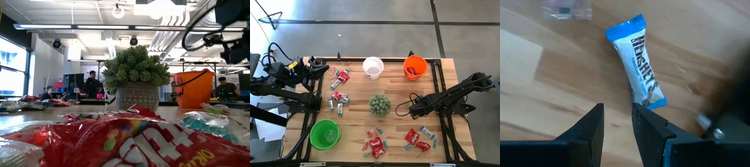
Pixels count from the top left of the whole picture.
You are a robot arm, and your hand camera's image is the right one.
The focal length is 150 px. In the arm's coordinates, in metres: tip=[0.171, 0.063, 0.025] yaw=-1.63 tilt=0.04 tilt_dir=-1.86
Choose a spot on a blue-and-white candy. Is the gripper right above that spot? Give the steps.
Blue-and-white candy: pixel (642, 69)
Where the gripper would land: (614, 86)
Offset right in the image ~ 0.023 m
Offset up in the image ~ 0.020 m
Image right, in the arm's axes = (cos(yaw), sin(yaw)) = (cos(-1.63), sin(-1.63)) = (-0.059, -0.998)
Image up, in the arm's axes = (-sin(yaw), cos(yaw)) = (0.998, -0.059)
Move = offset right * image right + offset up * image up = 0.023 * (-0.059, -0.998) + 0.020 * (0.998, -0.059) = (0.019, -0.024) m
Target = tip + move = (0.171, 0.063) + (0.019, -0.024) = (0.190, 0.039) m
Distance to move = sqrt(0.019**2 + (-0.024)**2) = 0.031 m
Lined up (within 0.02 m)? 0.031 >= 0.02, so no
